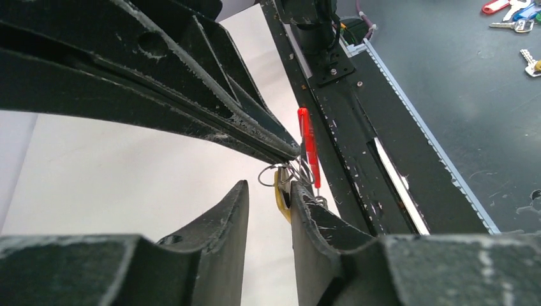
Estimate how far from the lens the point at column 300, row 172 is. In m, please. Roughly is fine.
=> 0.14 m
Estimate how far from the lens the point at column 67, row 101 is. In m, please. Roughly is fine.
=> 0.09 m
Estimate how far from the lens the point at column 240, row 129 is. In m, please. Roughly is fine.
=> 0.12 m
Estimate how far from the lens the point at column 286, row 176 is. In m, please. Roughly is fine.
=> 0.14 m
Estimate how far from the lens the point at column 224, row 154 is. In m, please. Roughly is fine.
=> 0.50 m
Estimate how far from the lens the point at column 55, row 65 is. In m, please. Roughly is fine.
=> 0.08 m
